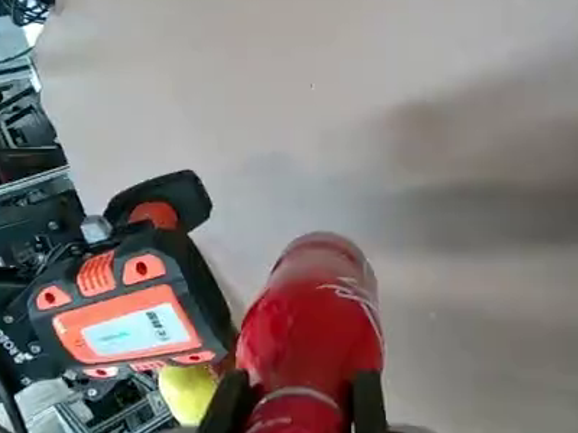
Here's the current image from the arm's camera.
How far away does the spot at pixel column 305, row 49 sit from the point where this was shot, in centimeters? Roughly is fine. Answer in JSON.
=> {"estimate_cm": 46}
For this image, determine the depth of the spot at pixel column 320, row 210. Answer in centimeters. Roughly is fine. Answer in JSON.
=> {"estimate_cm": 53}
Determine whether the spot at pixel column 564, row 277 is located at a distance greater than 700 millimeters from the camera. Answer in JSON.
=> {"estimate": false}
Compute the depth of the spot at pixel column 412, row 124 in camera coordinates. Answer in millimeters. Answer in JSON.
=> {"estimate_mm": 396}
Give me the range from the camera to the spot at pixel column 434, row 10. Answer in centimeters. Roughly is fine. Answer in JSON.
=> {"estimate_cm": 34}
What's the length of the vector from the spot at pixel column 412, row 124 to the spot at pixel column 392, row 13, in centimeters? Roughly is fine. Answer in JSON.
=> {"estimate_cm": 8}
